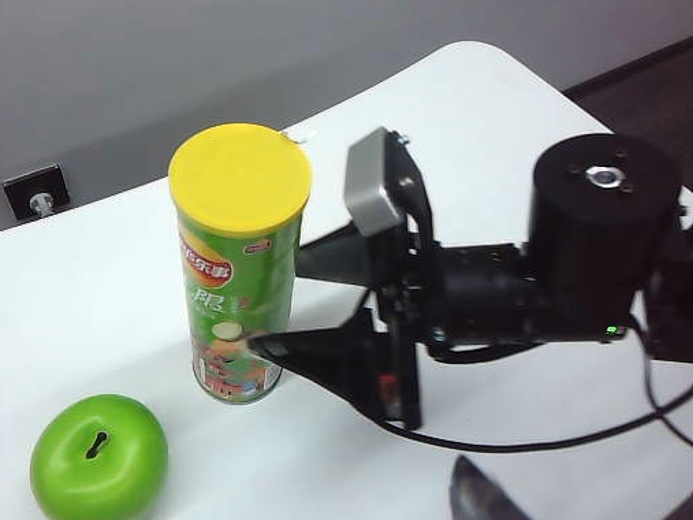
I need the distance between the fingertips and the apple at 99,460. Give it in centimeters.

28.7

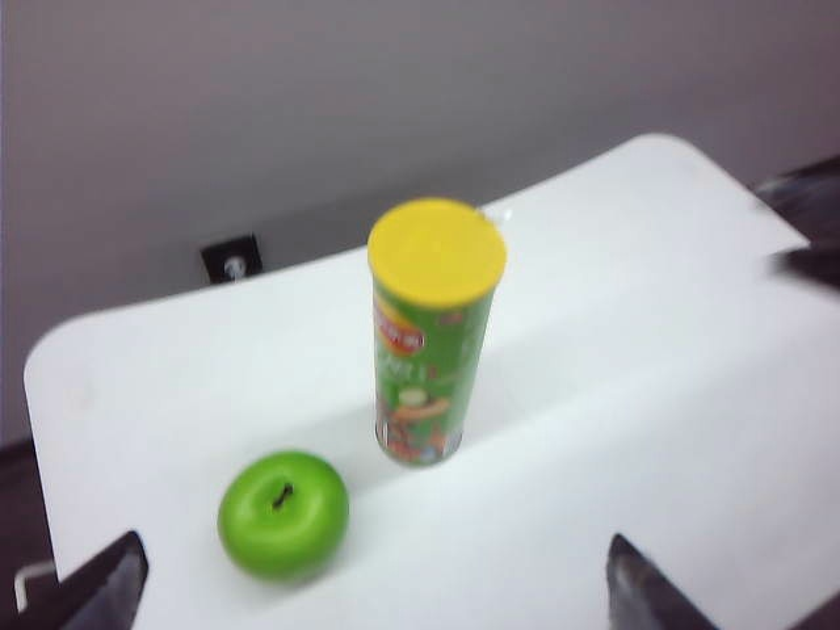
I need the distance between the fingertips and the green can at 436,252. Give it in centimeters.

21.5

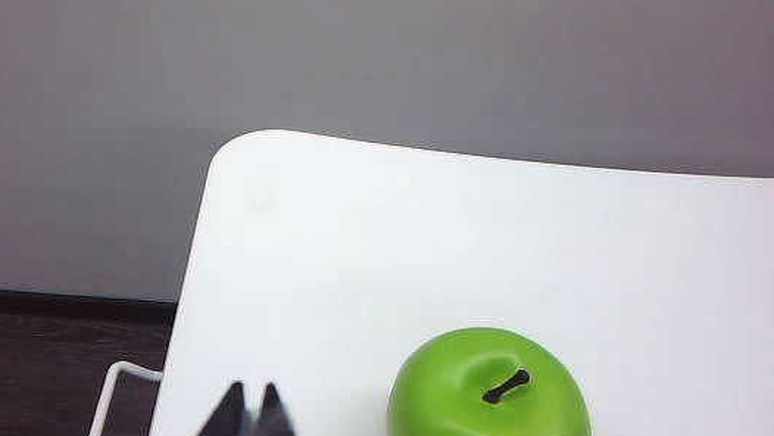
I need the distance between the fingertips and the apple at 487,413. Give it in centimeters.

18.2

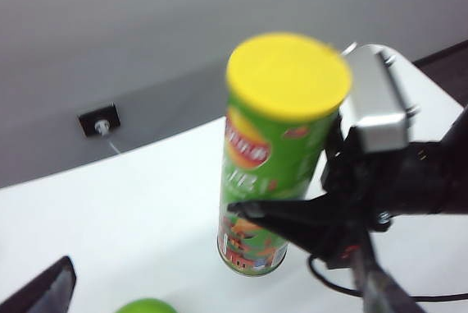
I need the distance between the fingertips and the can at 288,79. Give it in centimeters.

12.9

